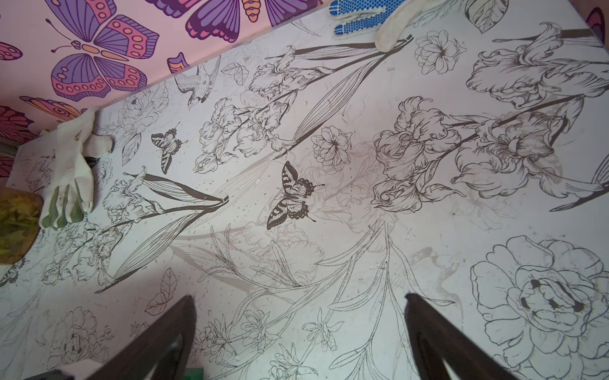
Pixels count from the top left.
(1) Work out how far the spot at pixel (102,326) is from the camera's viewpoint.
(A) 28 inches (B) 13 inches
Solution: B
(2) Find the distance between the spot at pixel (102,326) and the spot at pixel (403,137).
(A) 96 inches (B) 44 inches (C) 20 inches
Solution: C
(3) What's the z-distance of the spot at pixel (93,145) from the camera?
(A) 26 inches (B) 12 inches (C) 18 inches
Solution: C
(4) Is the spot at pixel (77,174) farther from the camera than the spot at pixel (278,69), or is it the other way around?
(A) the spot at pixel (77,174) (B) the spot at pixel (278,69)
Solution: A
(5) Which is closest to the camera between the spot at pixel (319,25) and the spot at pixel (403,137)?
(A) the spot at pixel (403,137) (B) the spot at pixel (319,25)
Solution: A
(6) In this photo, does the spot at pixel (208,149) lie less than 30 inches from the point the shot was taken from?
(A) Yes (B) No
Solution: A
